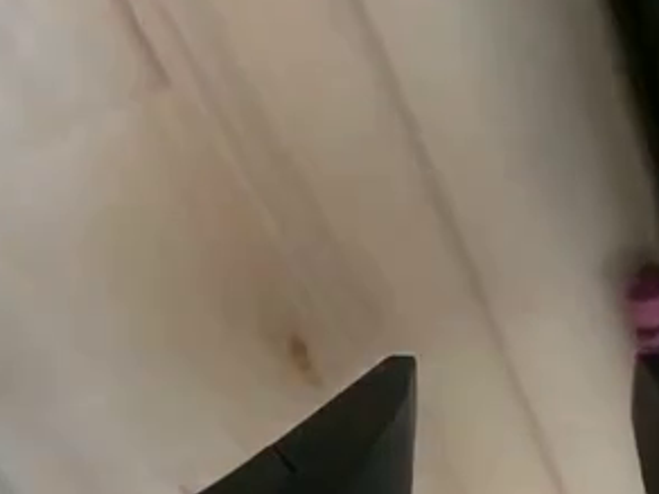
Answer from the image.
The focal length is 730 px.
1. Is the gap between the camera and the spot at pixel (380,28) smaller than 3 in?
No.
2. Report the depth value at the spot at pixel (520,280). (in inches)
Approx. 4.6 in.
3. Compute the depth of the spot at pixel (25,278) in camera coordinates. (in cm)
Approx. 10.6 cm.
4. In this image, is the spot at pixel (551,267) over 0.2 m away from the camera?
No.
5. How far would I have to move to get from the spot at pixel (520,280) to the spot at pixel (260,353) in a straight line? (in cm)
Approx. 4.3 cm.
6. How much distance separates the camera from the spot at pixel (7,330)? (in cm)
Approx. 10.8 cm.
